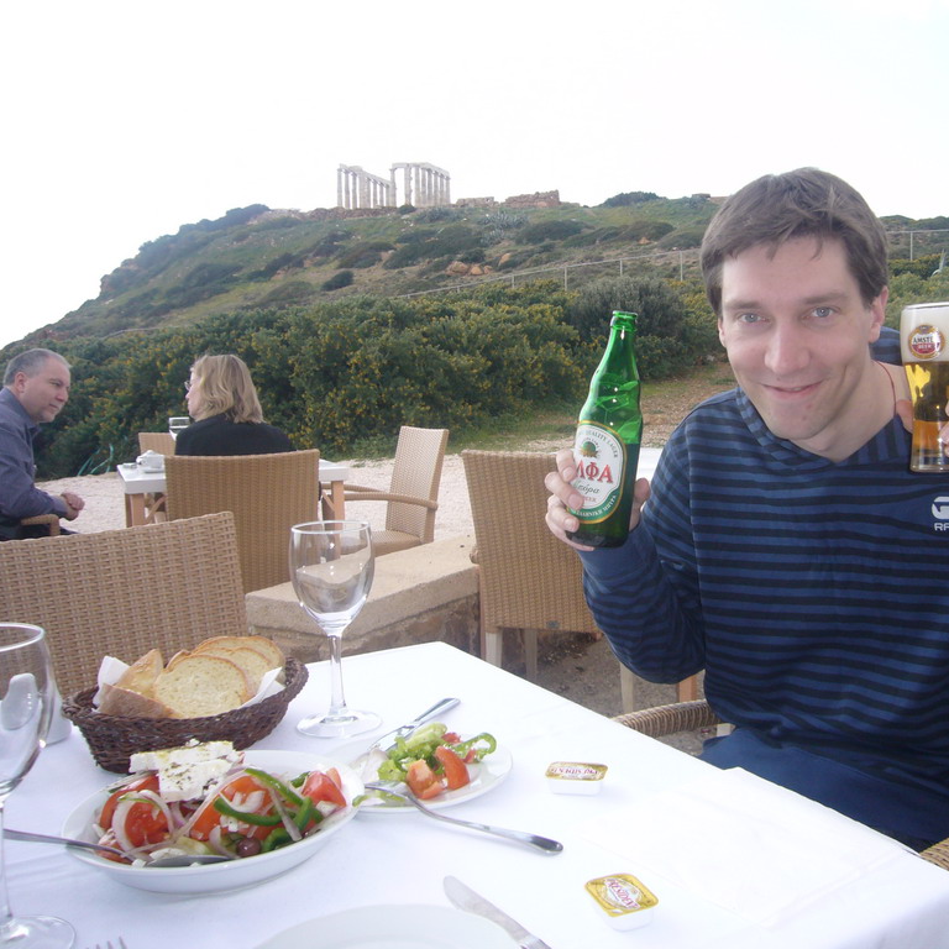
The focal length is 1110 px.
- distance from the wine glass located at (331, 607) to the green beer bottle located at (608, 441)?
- 11.6 in
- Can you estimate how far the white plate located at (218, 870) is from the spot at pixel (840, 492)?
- 27.5 in
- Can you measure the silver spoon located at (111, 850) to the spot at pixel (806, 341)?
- 29.0 in
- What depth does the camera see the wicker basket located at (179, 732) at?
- 32.9 in
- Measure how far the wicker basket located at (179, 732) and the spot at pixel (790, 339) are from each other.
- 25.5 in
